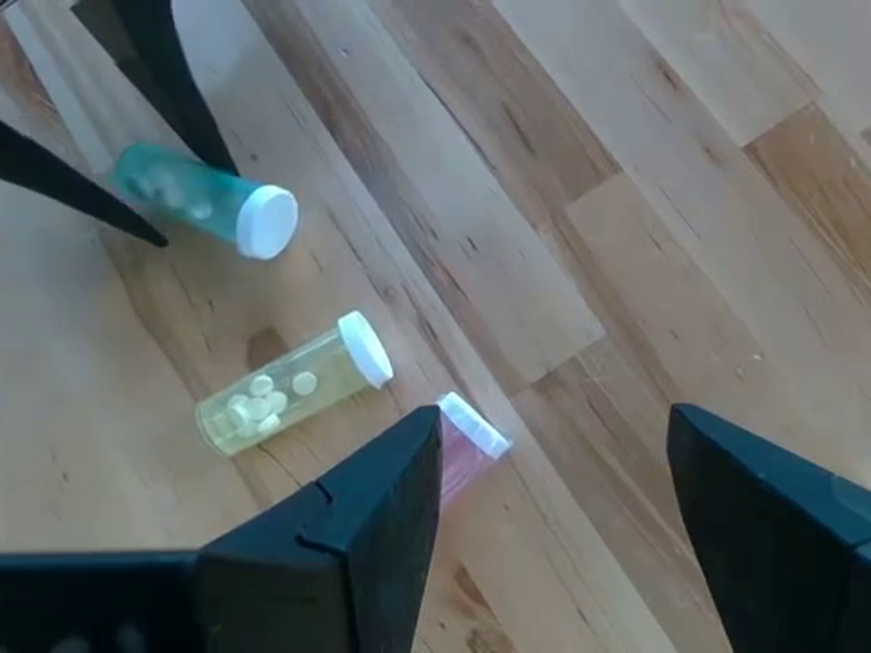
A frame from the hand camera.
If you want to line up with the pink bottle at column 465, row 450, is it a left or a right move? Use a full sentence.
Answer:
To bring the tool in line with the pink bottle at column 465, row 450, nudge it left.
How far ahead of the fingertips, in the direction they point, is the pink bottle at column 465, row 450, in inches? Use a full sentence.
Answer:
Along the tool axis, the pink bottle at column 465, row 450 sits beyond the tool tip by 3.3 inches.
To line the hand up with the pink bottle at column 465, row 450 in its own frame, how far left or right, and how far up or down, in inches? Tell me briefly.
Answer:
Go 1.0 inches left and 2.3 inches down.
